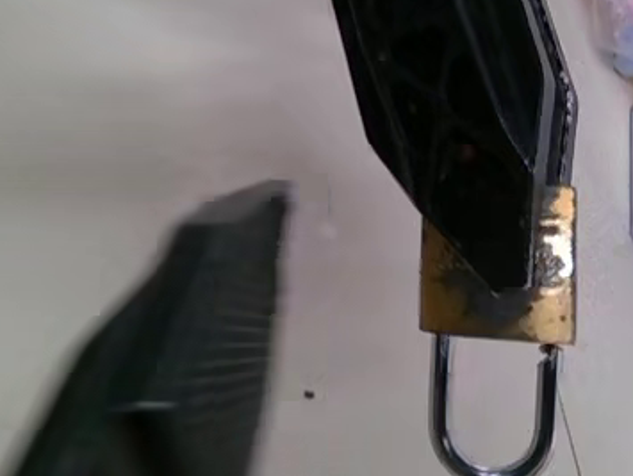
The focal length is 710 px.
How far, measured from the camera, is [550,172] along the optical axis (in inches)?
3.89

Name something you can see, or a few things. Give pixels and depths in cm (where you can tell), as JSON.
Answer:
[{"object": "brass padlock", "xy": [500, 316], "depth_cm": 10.7}, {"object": "silvery shackle", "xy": [493, 430]}]

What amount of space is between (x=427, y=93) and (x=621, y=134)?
33.3 cm

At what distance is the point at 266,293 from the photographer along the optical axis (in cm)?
8.7

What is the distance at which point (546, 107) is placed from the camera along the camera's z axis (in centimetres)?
9.5

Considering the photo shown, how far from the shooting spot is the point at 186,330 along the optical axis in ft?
0.23

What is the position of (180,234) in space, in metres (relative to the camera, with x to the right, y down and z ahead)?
(-0.015, -0.001, 0.081)

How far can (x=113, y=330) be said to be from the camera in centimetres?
7.0

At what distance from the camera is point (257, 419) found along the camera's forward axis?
0.281ft

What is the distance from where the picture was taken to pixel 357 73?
0.343ft

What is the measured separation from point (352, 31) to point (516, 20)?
24mm

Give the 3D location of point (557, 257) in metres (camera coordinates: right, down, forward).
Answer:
(0.036, 0.003, 0.104)

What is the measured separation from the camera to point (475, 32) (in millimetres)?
94
